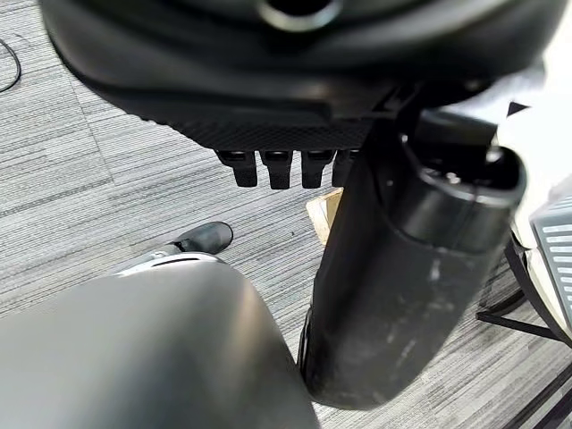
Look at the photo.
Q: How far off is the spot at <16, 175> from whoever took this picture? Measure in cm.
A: 50.6
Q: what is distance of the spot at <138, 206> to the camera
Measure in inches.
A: 22.0
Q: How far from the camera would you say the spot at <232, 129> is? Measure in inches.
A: 2.9
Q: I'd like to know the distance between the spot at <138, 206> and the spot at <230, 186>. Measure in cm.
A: 19.0
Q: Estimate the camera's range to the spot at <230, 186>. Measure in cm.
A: 61.3
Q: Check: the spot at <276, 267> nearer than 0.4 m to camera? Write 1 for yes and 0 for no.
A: 0
